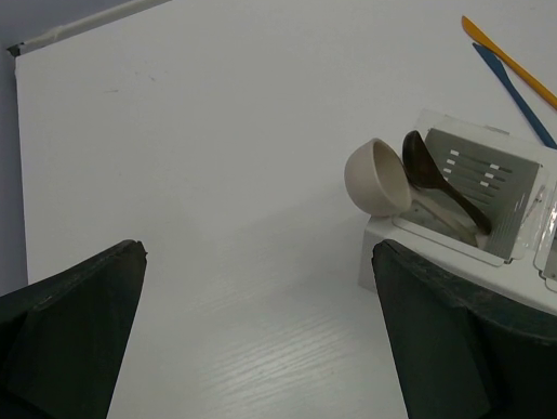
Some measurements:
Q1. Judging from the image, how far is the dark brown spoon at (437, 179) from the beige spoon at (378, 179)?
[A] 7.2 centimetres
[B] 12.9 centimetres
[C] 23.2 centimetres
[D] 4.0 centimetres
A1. A

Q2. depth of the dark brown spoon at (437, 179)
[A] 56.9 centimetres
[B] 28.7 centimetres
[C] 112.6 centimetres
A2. B

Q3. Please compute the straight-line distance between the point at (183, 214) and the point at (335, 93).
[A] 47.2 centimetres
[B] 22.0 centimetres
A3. B

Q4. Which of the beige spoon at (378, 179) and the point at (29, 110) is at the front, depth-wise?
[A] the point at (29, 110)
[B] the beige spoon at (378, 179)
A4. B

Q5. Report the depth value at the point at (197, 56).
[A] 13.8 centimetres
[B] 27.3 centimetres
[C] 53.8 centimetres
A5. C

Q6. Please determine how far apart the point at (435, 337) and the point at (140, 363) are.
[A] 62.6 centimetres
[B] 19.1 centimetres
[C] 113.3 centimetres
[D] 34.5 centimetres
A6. D

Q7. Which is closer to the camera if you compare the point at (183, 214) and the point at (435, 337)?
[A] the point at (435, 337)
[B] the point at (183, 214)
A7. A

